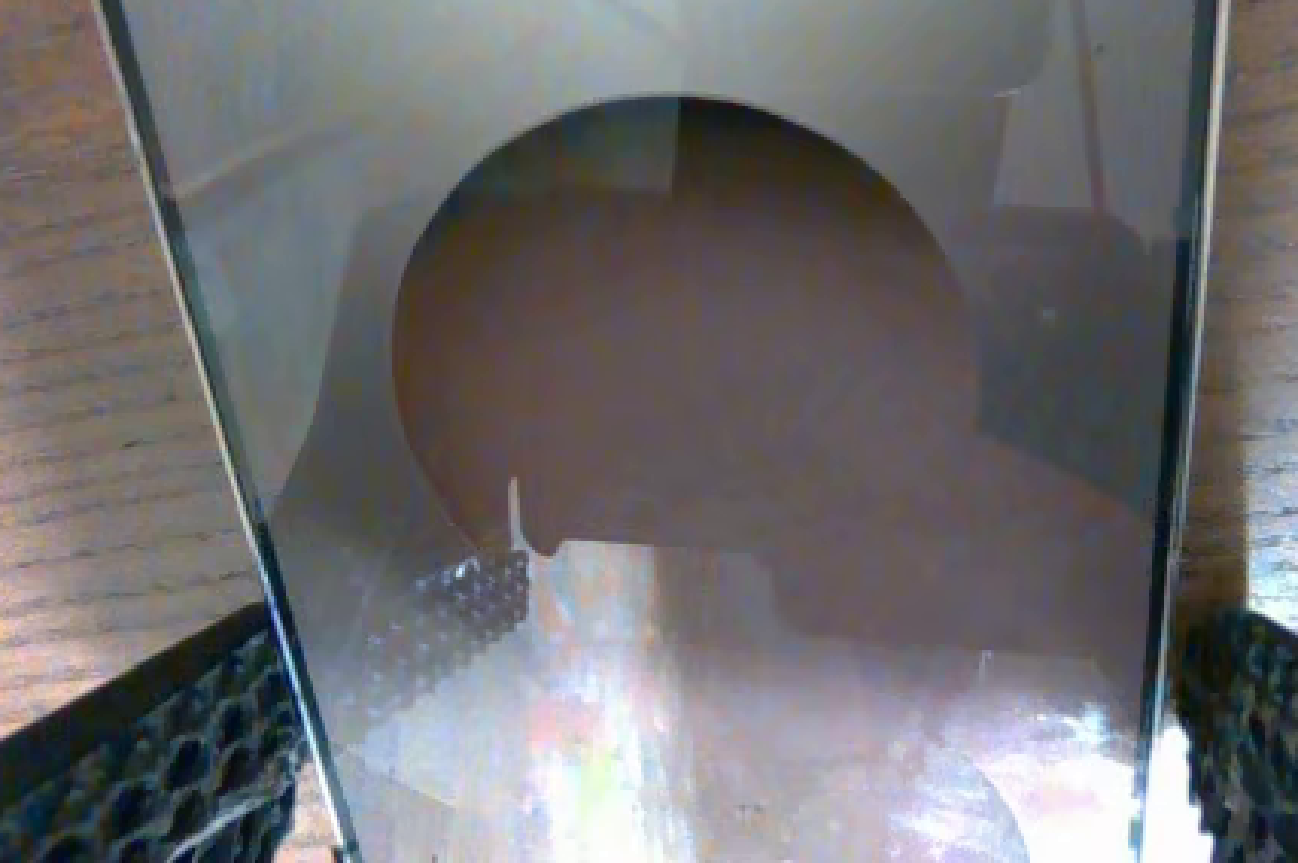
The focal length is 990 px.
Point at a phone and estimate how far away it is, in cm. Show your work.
Pixel: (673, 74)
Edges: (186, 314), (1199, 314)
Span in the image = 1199 - 186 = 1013 px
Actual span: about 8.8 cm
Distance from the camera = focal length * actual span / span in the image = 990 * 8.8 / 1013 = 8.6 cm
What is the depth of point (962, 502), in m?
0.091
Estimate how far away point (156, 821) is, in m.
0.079
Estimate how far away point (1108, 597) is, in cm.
9.4
